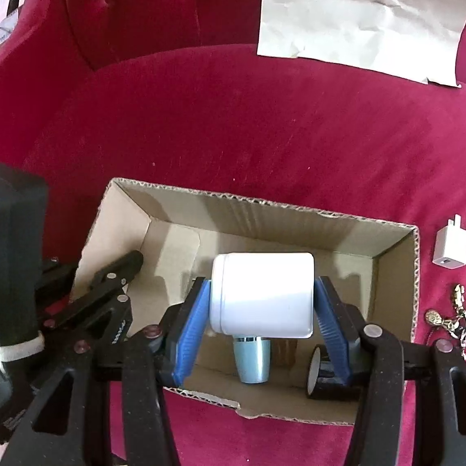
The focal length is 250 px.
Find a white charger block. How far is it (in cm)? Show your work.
Position in the image: (264, 294)
Opposite edges: (261, 252), (261, 337)
Apparent size = 337 − 252 = 85 px
Actual size ≈ 4.2 cm
Distance = focal length × actual size / apparent size = 250 × 4.2 / 85 = 12.4 cm
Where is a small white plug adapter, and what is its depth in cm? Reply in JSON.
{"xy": [451, 247], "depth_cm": 16.6}
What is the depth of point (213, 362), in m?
0.17
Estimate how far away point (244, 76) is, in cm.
27.9
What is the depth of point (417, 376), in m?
0.06
